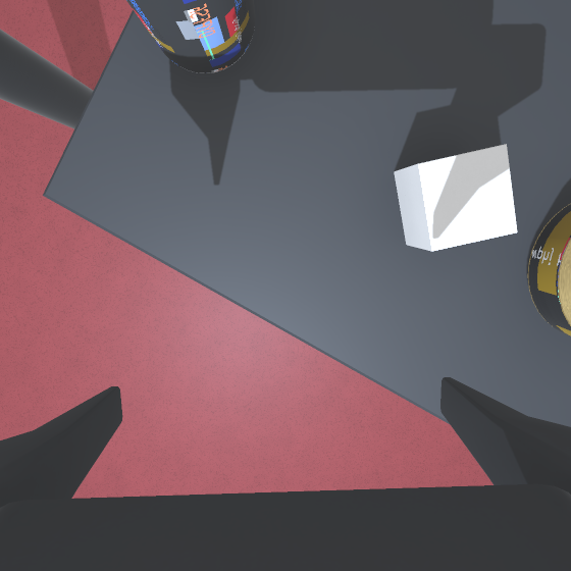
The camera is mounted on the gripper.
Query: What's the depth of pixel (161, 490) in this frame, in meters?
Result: 1.206 m.
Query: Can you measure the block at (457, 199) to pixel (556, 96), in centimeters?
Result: 9.7 cm.
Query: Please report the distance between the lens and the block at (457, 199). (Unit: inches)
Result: 7.8 in.
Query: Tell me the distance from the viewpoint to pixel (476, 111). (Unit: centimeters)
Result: 23.0 cm.
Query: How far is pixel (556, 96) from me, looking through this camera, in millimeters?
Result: 230 mm.
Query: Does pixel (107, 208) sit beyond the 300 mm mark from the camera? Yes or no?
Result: No.
